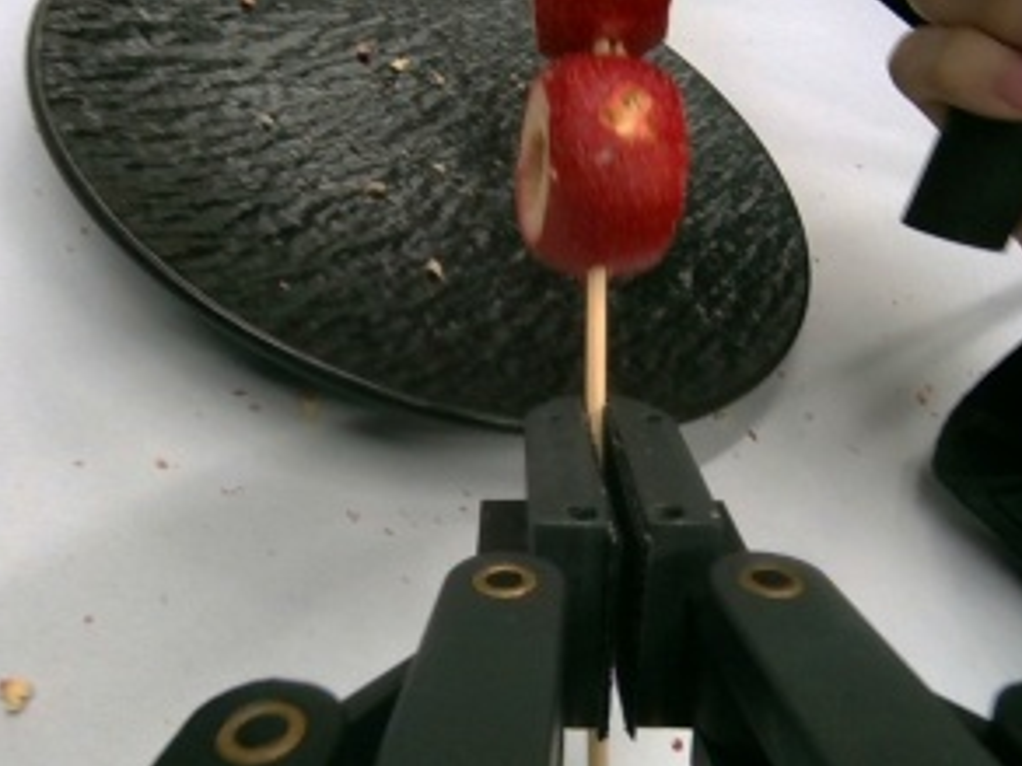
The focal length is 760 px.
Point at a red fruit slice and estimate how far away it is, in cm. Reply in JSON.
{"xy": [603, 138], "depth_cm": 9.4}
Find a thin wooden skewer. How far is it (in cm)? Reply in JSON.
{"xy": [593, 407], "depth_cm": 10.8}
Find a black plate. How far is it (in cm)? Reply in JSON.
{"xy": [285, 162], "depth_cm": 18.5}
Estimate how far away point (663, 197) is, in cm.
9.8
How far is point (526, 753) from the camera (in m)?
0.052
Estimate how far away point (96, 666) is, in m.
0.120
